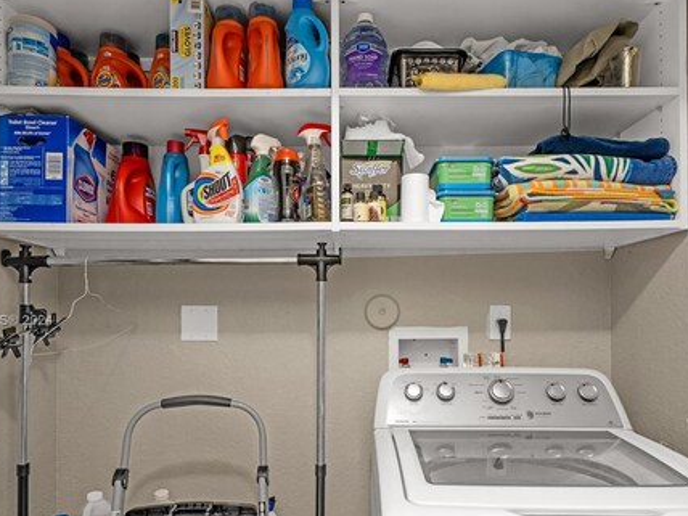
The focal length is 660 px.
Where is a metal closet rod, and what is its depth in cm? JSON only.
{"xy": [161, 262], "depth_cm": 151.9}
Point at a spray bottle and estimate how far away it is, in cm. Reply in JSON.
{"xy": [216, 184], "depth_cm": 147.5}
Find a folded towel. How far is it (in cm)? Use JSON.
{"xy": [582, 198], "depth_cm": 142.2}
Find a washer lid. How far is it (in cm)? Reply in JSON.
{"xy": [552, 471], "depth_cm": 128.7}
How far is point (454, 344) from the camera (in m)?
1.828
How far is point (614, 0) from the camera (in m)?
1.480
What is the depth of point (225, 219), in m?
1.468
